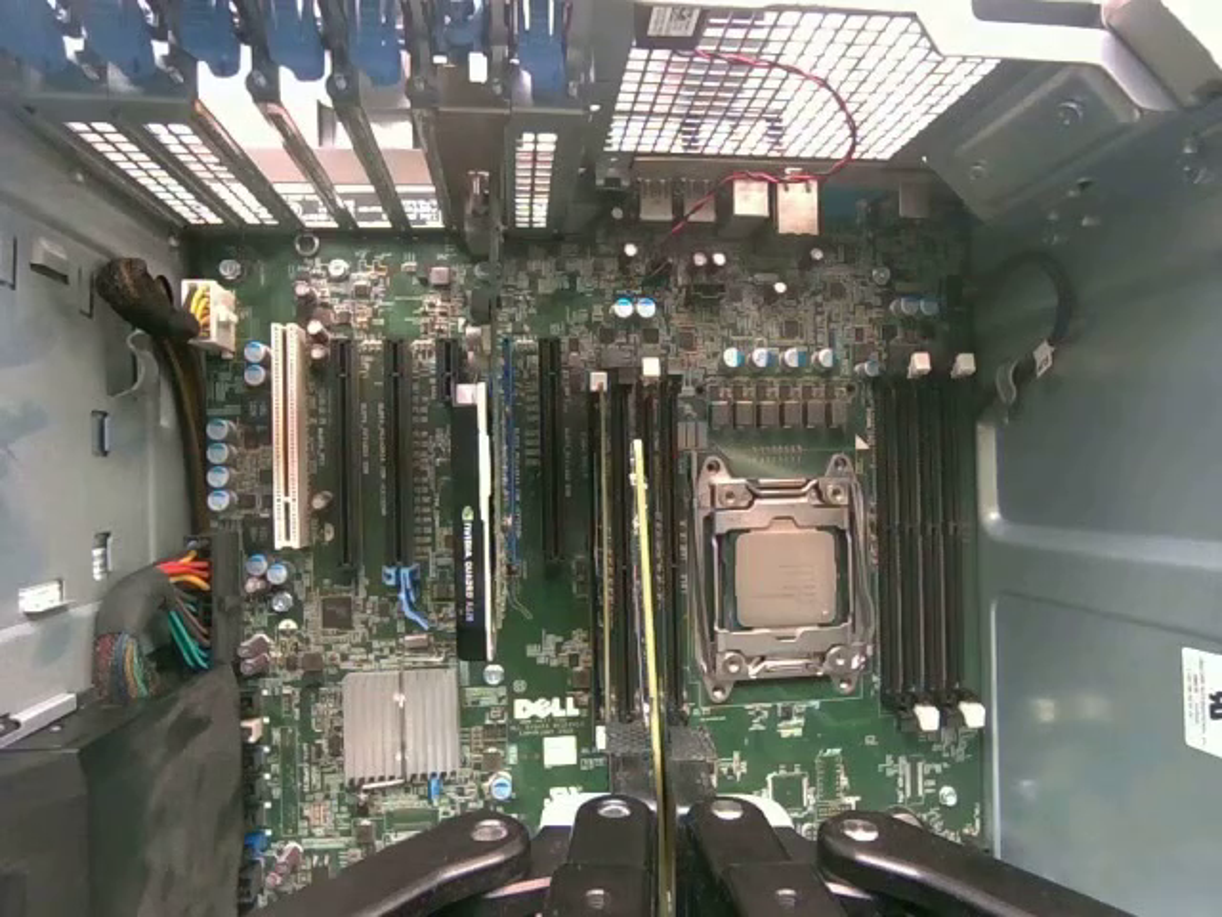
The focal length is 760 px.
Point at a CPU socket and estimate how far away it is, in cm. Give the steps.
Position in the image: (783, 610)
Edge pixels: (772, 479), (787, 677)
Size in pixels = √((787 - 772)² + (677 - 479)²) = 199 px
True size ≈ 8.3 cm
Depth = focal length · true size / size in pixels = 760 · 8.3 / 199 = 31.7 cm
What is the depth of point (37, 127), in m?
0.203
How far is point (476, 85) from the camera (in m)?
0.201
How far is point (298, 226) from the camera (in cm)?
29.3
